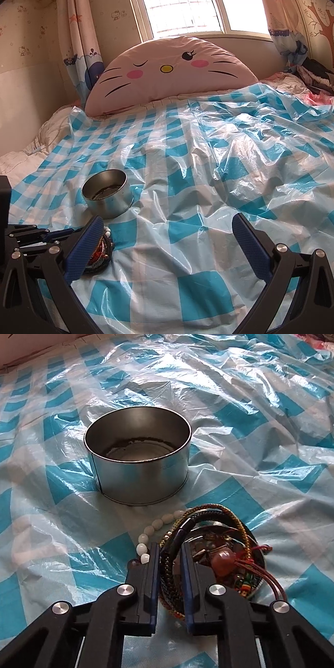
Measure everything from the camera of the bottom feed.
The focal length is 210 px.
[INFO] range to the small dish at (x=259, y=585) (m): 0.119
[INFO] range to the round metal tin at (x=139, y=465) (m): 0.153
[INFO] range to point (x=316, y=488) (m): 0.172
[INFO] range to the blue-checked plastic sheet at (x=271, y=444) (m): 0.226
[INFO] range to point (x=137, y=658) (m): 0.092
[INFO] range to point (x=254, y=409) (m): 0.244
